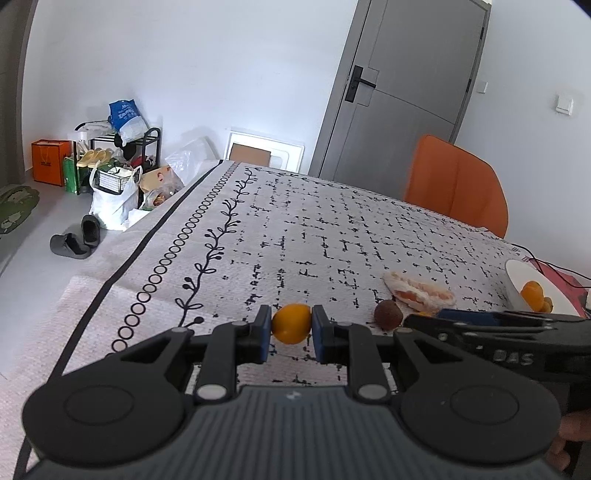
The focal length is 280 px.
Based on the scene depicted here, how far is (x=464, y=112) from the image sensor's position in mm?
1378

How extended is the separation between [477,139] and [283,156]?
1.200 metres

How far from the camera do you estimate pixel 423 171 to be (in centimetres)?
66.2

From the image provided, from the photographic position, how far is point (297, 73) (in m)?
1.347

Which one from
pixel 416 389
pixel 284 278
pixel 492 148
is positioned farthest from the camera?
pixel 492 148

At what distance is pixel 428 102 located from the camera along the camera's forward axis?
4.556 ft

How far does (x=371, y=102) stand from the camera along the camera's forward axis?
55.70 inches

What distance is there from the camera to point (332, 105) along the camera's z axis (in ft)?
4.717

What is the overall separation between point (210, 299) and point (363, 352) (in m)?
0.136

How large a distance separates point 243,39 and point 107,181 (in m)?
1.108

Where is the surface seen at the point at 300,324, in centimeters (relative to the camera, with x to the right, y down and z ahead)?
(0.3, 3.8, 13.1)

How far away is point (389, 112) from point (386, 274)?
1535 mm

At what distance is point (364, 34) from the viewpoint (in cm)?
118.9

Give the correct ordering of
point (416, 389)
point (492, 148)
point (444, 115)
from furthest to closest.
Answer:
point (444, 115), point (492, 148), point (416, 389)

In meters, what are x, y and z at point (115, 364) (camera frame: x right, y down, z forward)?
(-0.051, 0.034, 0.061)

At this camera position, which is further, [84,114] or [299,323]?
[84,114]

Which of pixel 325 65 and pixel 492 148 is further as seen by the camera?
pixel 325 65

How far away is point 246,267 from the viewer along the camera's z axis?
0.226 meters

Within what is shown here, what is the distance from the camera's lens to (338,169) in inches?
64.69

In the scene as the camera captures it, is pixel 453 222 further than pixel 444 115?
No

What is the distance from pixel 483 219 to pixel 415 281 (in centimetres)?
74.4

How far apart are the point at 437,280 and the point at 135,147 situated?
5.734 feet

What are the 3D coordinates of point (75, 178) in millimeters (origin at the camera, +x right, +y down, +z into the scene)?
(-1507, -475, 1413)
